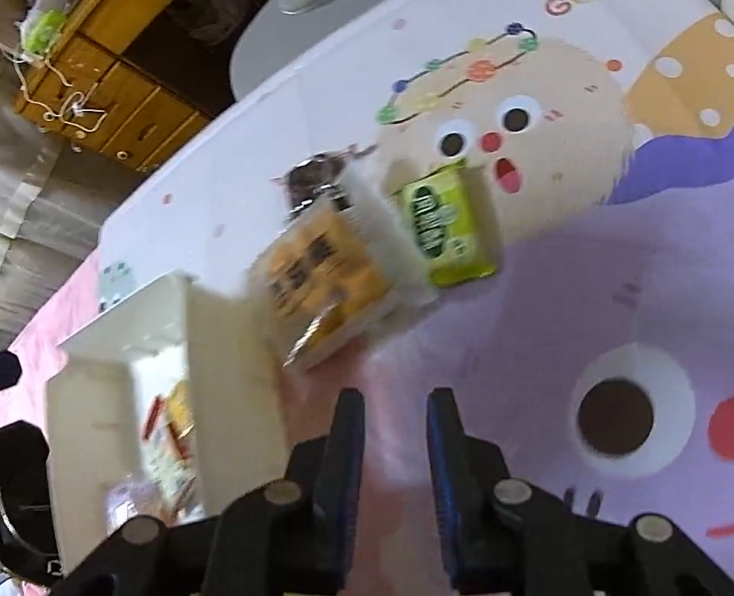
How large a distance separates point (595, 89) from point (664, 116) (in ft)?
0.158

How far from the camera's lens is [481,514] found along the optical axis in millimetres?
77

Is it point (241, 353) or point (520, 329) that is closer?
point (520, 329)

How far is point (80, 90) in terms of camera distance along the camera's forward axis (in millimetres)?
1040

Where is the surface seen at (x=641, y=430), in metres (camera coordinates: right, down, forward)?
(0.136, 0.068, 0.199)

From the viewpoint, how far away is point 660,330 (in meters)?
0.204

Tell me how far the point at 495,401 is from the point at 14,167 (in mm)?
1499

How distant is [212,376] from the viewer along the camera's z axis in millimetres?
265

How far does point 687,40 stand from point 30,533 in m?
0.902

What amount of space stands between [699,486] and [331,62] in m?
0.412

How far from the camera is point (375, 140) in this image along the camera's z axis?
0.328m

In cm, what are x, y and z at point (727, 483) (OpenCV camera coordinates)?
(17.6, 9.5, 16.7)

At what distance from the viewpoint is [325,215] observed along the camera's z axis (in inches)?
10.76

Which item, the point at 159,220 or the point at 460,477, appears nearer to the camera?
the point at 460,477

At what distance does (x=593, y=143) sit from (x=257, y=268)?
227 millimetres

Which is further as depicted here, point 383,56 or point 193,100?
point 193,100

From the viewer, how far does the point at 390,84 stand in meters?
0.333

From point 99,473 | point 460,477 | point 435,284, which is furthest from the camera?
point 99,473

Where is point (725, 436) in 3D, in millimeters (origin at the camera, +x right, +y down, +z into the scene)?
(175, 71, 174)

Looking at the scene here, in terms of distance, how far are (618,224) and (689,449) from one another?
12.6 centimetres

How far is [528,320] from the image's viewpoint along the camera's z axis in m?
0.244

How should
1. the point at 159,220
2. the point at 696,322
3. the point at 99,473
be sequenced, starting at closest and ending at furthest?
the point at 696,322 → the point at 99,473 → the point at 159,220

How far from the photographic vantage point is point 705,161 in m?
0.203
